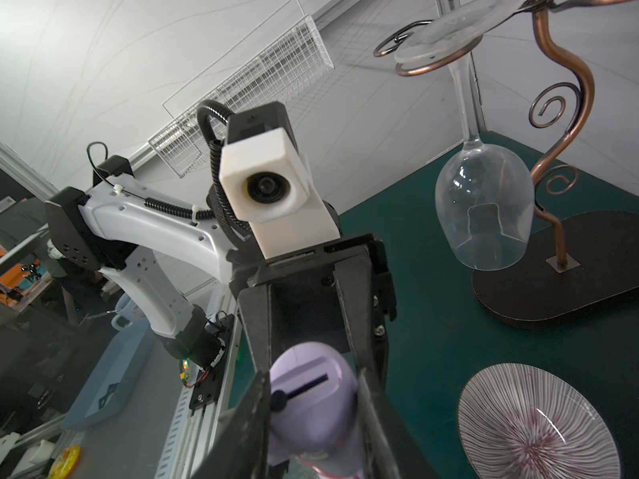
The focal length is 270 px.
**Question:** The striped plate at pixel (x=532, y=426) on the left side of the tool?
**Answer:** No.

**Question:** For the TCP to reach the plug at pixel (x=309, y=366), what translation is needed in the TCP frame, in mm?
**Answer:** Left by 1 mm; up by 3 mm; forward by 5 mm.

